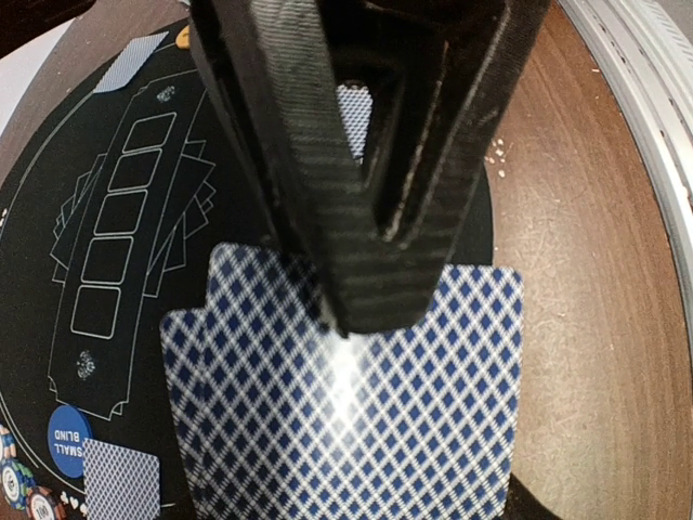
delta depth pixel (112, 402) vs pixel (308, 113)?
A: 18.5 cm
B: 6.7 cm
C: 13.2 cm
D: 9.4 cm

C

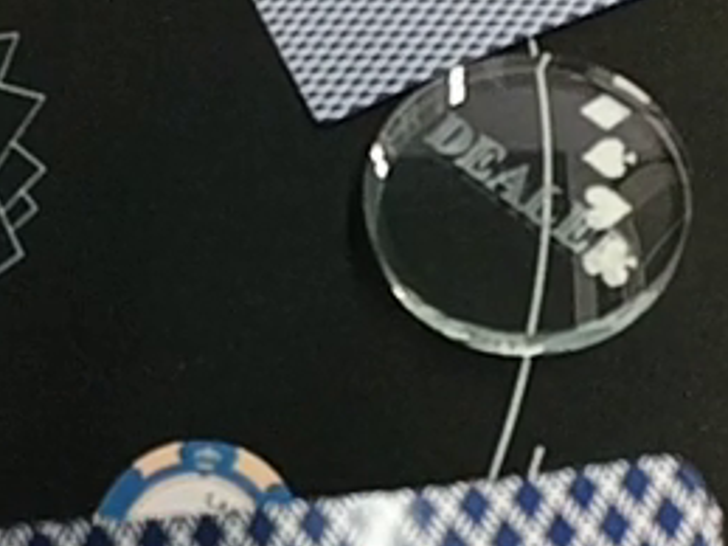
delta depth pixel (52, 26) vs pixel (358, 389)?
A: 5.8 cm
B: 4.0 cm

A

